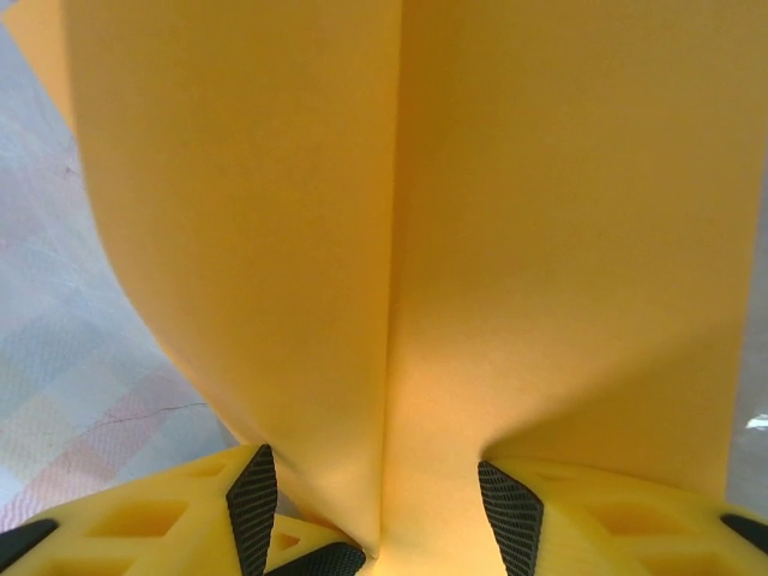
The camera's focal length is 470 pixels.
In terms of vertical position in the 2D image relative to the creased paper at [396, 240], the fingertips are further down.
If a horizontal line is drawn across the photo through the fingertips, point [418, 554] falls below it.
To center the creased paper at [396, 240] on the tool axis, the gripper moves 0.0 inches to the right and 1.9 inches up.
